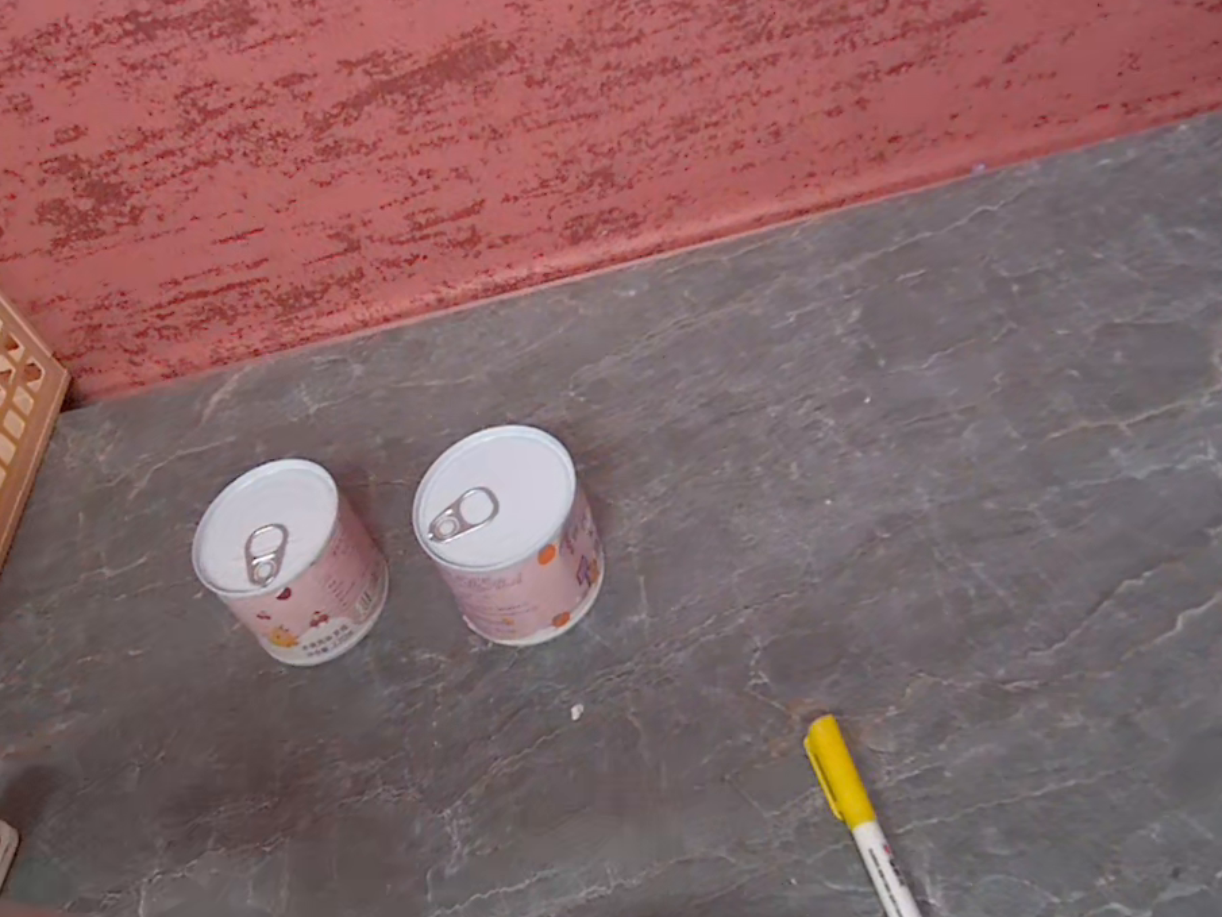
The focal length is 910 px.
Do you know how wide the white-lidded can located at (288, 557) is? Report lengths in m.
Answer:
about 0.096 metres
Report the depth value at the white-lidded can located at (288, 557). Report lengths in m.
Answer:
about 0.420 metres
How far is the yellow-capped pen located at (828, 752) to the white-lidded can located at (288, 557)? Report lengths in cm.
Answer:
about 24.8 centimetres
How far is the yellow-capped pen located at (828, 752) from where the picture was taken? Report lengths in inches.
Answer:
about 13.9 inches
